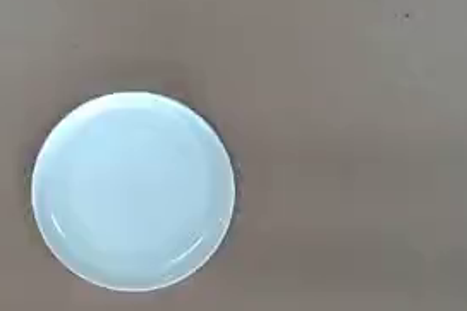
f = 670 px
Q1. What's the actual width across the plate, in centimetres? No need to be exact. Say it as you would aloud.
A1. nineteen centimetres

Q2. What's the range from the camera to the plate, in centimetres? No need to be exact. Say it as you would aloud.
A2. sixty-two centimetres

